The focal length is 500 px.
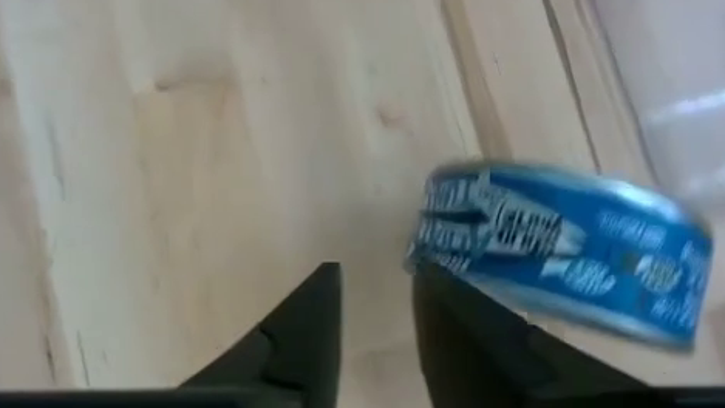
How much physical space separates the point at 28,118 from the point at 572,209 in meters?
0.20

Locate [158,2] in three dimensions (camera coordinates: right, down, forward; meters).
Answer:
(-0.084, -0.083, 0.203)

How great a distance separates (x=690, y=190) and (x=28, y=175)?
0.877 ft

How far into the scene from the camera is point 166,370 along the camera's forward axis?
190 mm

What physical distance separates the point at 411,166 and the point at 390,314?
0.06 meters

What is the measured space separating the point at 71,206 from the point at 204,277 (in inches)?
2.38

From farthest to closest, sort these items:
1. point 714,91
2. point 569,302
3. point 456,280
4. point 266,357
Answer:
point 714,91, point 569,302, point 456,280, point 266,357

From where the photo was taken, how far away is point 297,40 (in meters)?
0.20

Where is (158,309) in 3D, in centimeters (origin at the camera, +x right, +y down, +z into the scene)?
(-8.0, 4.1, 19.2)

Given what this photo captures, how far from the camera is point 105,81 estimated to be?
199 mm

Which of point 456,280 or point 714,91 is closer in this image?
point 456,280

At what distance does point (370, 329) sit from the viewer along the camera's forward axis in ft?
0.65

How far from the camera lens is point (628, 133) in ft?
0.69

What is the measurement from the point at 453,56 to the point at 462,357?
0.16 metres

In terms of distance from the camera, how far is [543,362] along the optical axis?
0.06 m

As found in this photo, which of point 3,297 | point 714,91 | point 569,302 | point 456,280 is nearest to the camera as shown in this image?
point 456,280

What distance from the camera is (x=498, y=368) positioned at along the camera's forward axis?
64mm

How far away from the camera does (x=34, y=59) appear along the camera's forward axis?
0.20 metres

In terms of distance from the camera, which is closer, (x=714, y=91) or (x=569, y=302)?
(x=569, y=302)

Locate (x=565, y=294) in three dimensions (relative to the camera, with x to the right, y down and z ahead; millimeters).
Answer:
(47, 21, 118)

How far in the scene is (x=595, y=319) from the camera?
11.7cm

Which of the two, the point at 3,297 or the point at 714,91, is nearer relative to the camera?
the point at 3,297

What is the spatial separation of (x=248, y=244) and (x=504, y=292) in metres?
0.11
